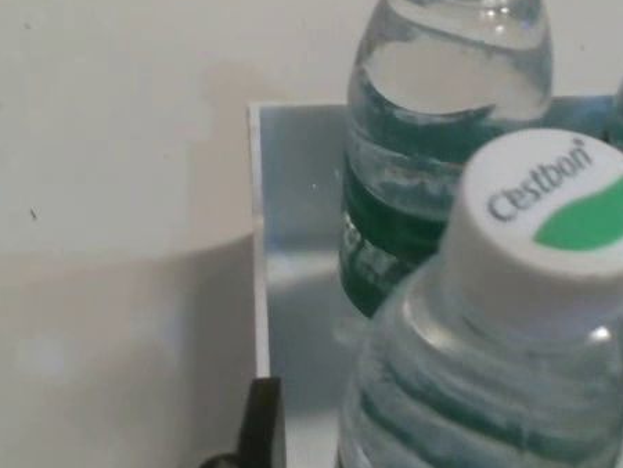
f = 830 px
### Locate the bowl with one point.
This image doesn't seem to have a bowl in it.

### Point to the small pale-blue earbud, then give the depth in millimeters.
This image doesn't seem to have a small pale-blue earbud in it.

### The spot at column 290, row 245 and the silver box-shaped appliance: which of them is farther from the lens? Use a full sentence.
I don't see the silver box-shaped appliance anywhere in the frame.

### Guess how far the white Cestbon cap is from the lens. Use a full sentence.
The distance between the lens and the white Cestbon cap is 126mm.

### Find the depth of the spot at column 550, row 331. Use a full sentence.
The camera is separated from the spot at column 550, row 331 by 132mm.

